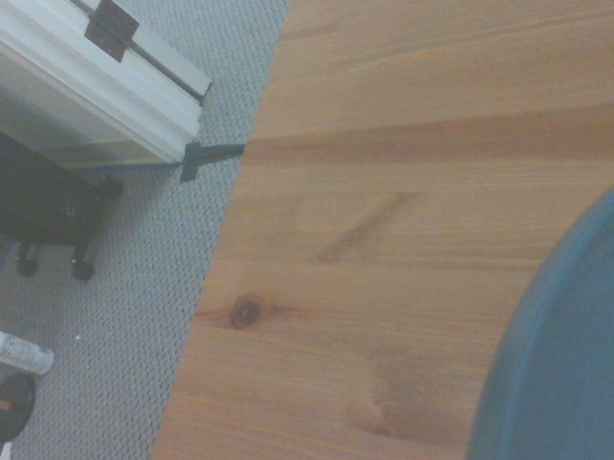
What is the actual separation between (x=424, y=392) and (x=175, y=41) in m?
1.80

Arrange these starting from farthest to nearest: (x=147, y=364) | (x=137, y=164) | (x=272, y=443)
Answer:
(x=137, y=164) → (x=147, y=364) → (x=272, y=443)

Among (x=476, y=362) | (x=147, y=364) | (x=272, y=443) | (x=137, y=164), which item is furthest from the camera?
(x=137, y=164)

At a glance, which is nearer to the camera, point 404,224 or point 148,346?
point 404,224

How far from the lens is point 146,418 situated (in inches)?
58.93

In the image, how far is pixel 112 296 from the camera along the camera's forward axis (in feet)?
5.61

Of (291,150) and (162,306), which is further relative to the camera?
(162,306)

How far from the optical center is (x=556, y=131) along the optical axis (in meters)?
0.43

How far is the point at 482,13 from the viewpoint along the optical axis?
49.3 centimetres

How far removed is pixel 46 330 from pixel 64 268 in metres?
0.15

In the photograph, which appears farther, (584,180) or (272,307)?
(272,307)

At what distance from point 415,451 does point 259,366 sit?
0.390ft

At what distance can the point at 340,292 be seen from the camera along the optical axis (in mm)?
465

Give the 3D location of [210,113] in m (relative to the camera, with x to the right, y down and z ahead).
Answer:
(-0.224, -0.272, 1.840)

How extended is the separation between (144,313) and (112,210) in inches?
13.25

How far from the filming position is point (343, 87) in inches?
21.24

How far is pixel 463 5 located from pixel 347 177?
0.432ft

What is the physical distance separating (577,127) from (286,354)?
0.675 feet

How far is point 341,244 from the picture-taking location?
1.574ft

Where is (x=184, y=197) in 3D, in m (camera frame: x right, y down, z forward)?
(-0.267, -0.072, 1.722)

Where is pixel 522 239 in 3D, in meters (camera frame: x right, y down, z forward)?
(0.111, 0.005, 0.411)

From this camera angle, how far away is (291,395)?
0.45m

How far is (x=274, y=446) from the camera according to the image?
0.45 meters
